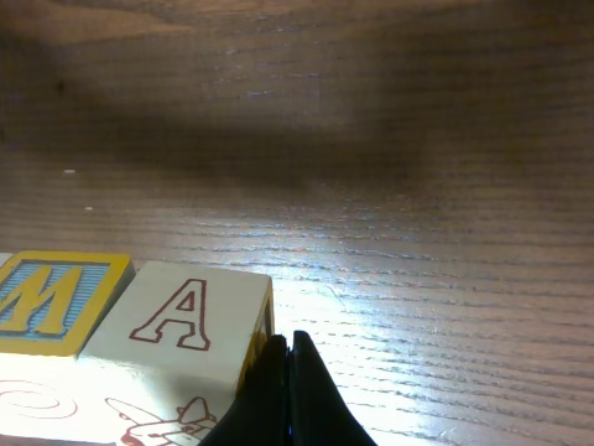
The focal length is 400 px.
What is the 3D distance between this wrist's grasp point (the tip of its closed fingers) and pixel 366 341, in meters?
0.064

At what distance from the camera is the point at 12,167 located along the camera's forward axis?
17.5 centimetres

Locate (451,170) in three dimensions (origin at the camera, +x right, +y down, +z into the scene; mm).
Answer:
(51, -17, 135)

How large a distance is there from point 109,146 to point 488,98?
0.142m

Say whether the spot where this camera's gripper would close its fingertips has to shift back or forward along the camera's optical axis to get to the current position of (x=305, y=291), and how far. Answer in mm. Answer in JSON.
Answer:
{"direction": "forward", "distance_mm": 58}

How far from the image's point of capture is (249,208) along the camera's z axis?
5.99 inches

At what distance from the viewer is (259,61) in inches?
5.63

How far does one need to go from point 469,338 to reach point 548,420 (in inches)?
1.49

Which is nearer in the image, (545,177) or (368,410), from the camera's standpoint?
(545,177)

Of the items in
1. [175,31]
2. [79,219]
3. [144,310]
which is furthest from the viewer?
[79,219]

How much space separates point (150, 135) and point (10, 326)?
3.64 inches

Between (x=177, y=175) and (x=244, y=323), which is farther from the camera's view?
(x=177, y=175)

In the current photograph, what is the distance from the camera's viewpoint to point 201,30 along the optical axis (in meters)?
0.146

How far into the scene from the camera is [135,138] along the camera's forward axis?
15.8cm

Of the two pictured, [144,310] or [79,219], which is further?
[79,219]

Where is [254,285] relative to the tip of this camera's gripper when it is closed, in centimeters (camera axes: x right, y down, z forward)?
(-0.5, -2.0, 0.0)

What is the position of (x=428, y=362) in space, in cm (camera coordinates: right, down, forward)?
(4.7, 5.0, 14.6)

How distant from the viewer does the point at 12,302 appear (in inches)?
3.53

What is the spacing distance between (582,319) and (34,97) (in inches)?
8.85

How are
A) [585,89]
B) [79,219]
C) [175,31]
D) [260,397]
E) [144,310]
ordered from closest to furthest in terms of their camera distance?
[260,397], [144,310], [585,89], [175,31], [79,219]

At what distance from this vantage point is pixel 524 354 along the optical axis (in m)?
0.139

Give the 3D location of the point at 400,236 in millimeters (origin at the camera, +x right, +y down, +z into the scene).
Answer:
(36, 4, 142)

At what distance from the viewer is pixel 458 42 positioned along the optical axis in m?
0.128

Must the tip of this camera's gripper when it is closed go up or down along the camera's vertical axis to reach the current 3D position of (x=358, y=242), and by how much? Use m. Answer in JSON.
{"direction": "up", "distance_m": 0.028}

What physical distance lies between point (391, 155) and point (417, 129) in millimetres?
12

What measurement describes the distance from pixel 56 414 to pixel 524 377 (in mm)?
143

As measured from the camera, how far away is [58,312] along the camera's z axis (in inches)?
3.42
